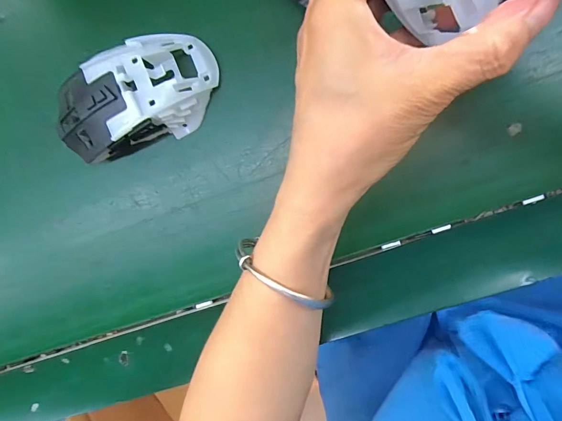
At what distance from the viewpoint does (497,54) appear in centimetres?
13.4

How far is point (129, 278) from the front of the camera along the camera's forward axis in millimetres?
289

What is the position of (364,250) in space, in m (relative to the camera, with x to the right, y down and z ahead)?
(0.058, 0.028, 0.267)

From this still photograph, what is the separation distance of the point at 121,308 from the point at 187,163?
0.125 meters

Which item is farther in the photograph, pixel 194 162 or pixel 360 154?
pixel 194 162

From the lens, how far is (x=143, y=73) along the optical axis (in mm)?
240

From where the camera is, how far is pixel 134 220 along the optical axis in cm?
28.3

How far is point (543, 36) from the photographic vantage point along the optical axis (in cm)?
23.7

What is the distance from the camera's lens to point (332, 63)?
5.94 inches

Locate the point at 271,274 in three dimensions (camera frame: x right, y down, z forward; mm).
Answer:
(-5, 32, 188)

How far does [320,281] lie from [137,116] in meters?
0.152

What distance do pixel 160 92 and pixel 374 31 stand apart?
0.143 metres

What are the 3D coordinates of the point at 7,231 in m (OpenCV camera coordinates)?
(-0.217, 0.016, 0.303)

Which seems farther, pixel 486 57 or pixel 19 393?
pixel 19 393

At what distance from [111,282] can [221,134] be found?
143mm

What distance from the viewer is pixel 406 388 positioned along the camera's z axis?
0.239 metres

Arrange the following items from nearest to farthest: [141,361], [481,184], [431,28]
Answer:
[431,28] → [481,184] → [141,361]

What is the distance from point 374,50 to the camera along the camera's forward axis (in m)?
0.149

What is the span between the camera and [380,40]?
149mm

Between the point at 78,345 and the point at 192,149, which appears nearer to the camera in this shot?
the point at 192,149

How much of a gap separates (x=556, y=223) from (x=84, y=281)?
33.8 centimetres

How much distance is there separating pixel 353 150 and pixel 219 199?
13.7 cm

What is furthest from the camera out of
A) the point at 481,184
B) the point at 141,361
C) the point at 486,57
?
the point at 141,361
